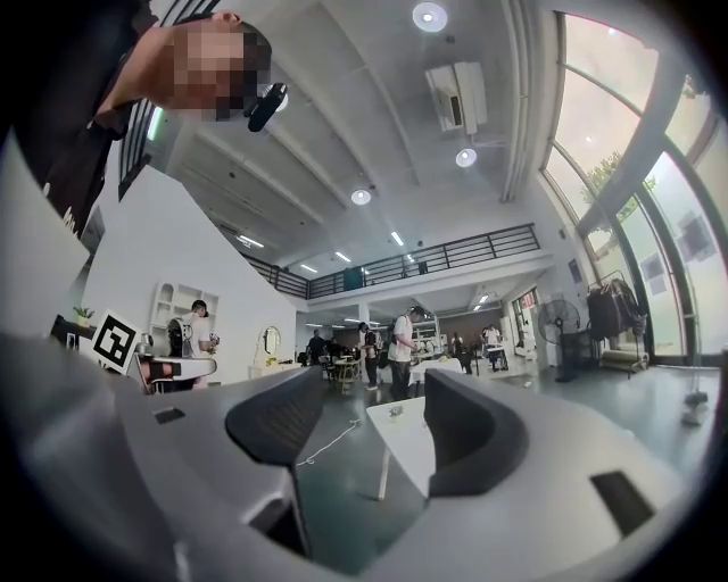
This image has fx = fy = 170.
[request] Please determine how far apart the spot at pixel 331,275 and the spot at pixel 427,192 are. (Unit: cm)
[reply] roughly 469.0 cm
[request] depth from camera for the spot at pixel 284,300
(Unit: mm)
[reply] roughly 3926 mm
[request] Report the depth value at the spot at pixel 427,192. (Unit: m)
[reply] roughly 5.378 m
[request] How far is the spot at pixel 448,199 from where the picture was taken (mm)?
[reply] roughly 4977 mm
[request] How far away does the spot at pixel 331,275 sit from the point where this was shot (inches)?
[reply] roughly 262.1 in
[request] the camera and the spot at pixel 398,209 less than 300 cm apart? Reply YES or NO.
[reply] NO
